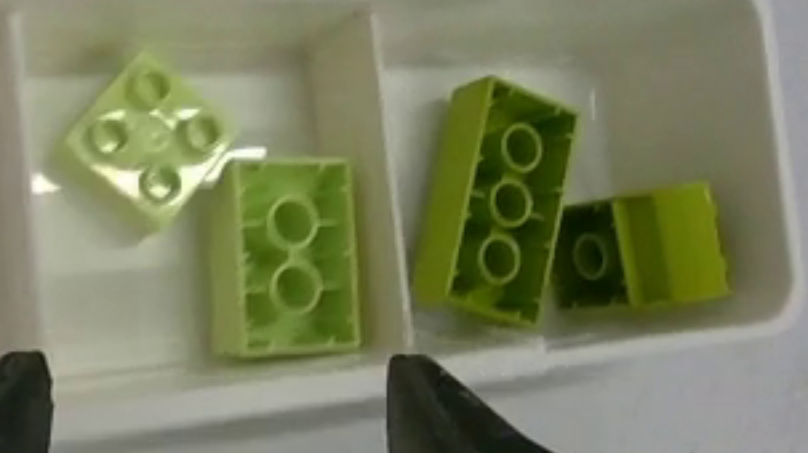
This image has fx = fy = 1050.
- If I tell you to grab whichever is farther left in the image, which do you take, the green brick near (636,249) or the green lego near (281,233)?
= the green lego
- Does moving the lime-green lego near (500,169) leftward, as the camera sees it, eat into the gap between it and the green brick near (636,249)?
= no
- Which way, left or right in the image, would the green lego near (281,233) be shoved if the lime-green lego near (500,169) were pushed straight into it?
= left
